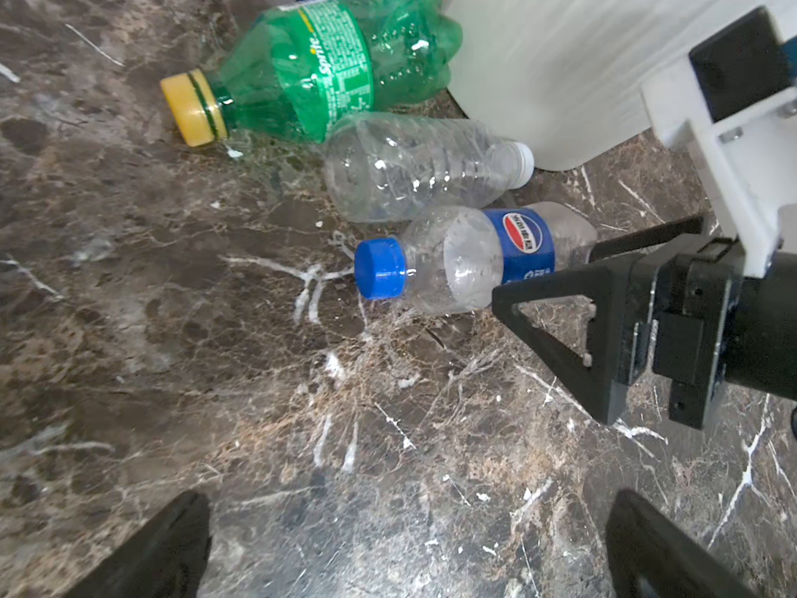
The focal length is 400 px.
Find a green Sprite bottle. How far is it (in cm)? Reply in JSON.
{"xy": [333, 56], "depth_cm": 19.7}
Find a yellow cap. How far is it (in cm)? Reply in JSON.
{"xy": [189, 96], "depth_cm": 18.6}
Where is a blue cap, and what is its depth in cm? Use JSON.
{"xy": [380, 261], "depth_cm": 20.3}
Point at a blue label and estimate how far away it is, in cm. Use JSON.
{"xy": [524, 233], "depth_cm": 23.4}
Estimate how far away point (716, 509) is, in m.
0.351
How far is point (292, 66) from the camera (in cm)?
19.3
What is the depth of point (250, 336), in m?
0.202
